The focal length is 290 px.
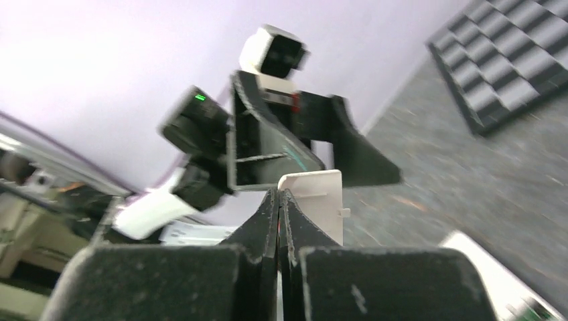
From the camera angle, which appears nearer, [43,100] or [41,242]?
[43,100]

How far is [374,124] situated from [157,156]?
1.788 feet

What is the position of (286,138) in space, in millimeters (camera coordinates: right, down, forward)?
(3, -16, 204)

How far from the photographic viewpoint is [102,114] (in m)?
0.68

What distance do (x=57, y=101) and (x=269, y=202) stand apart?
75.3cm

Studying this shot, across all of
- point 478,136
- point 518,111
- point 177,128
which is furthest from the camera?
point 478,136

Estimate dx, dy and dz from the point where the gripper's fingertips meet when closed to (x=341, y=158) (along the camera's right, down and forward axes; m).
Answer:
(0.061, -0.019, 0.139)

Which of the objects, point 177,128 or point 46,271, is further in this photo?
point 46,271

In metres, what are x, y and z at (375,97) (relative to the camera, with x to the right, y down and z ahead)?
(0.242, -0.166, 0.754)

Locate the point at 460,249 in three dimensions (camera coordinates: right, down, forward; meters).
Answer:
(0.219, 0.109, 0.353)

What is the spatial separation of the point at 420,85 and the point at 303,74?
263 mm

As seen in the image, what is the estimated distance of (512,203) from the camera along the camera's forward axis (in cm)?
34.7

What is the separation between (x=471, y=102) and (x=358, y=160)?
0.30 meters

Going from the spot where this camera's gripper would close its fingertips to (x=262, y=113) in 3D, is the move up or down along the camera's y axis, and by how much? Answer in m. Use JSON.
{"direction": "up", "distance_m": 0.054}

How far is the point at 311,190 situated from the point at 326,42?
61.3 cm

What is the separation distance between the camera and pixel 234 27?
63.9 cm

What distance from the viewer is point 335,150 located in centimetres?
29.6

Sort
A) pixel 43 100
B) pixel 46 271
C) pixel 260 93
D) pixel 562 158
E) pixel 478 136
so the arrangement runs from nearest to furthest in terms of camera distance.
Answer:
pixel 260 93
pixel 562 158
pixel 478 136
pixel 43 100
pixel 46 271

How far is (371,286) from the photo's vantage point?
0.03 meters

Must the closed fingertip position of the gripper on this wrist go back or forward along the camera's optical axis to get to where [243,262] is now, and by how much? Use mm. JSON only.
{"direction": "back", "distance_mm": 112}

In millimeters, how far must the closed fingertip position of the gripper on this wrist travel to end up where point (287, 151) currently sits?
57

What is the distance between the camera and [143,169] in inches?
29.55

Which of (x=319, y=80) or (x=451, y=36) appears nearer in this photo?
(x=451, y=36)

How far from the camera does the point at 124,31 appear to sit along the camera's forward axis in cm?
61.2

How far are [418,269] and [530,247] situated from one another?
38.5 cm

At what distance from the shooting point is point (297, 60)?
0.30 m

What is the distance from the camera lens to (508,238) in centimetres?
33.2
